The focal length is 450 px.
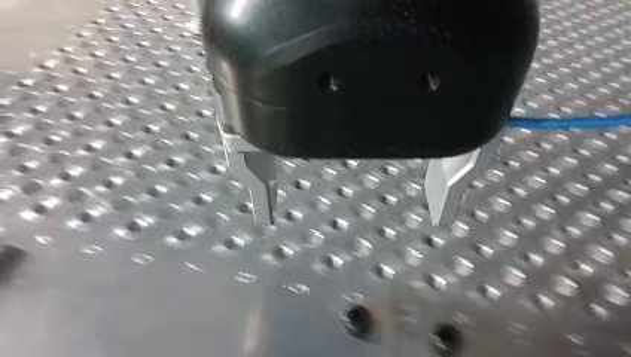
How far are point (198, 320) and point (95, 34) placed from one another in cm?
22.2

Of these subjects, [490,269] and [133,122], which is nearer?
[490,269]

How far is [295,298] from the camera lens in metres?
0.16

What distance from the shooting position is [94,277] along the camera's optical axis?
164 millimetres

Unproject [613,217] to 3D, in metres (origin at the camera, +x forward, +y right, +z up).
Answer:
(0.207, 0.134, -0.012)

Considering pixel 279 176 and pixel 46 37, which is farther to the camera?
pixel 46 37

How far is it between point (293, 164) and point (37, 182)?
11.2cm

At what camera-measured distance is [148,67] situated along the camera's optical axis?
268mm

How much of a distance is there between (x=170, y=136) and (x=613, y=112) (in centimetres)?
25.6

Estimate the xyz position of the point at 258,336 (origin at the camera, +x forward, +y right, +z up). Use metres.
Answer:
(0.153, -0.021, -0.049)

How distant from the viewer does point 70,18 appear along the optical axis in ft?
0.99

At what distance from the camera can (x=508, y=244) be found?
19.1 centimetres

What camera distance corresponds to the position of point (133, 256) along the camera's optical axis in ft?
0.56

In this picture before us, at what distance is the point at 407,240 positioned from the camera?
0.19 m

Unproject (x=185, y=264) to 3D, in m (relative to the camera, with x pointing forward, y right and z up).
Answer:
(0.172, -0.051, -0.027)

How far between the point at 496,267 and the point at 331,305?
0.07 m

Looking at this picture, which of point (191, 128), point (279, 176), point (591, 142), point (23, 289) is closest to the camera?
point (23, 289)

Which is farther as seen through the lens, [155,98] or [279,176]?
[155,98]

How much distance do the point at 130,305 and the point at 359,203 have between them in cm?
10.0

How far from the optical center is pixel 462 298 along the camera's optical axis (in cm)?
17.0

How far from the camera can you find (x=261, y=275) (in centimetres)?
17.0

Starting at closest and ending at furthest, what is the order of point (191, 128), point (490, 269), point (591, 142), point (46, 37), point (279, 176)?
1. point (490, 269)
2. point (279, 176)
3. point (191, 128)
4. point (591, 142)
5. point (46, 37)

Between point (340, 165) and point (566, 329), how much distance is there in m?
0.12
